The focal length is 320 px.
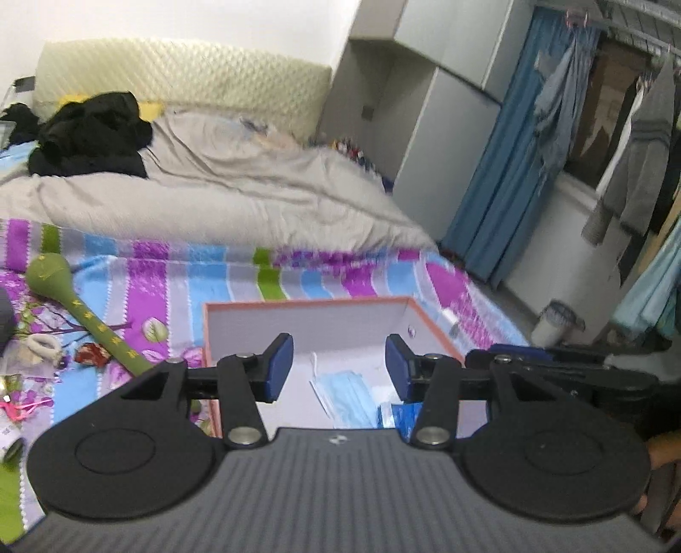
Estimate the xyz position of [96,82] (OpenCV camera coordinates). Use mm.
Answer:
(-1391, -1054, 1180)

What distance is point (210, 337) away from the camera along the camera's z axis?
42.8 centimetres

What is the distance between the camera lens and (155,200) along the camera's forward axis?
0.62 meters

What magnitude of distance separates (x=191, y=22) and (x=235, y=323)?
1.90m

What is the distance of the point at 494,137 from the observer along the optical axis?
2110 mm

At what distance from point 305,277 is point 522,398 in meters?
0.63

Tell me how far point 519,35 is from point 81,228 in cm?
273.5

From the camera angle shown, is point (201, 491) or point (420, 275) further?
point (420, 275)

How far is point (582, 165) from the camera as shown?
67.35 inches

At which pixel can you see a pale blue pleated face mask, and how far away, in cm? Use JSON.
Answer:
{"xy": [346, 394], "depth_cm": 47.2}

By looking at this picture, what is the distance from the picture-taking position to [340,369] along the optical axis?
52.4 cm

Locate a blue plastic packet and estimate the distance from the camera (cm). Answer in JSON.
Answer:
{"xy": [404, 414], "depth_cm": 41.5}

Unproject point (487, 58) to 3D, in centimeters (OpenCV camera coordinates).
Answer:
(100.5, -141.6, 165.6)

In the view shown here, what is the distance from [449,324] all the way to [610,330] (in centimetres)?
173.5

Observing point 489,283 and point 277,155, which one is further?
point 489,283

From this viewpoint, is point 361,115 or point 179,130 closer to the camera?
point 179,130

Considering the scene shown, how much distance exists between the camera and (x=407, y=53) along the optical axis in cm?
159.6

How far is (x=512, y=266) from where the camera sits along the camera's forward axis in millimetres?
2291

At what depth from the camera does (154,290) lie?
0.53m

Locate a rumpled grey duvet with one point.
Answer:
[221, 187]

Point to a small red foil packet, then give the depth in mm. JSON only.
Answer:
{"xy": [92, 354], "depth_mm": 362}
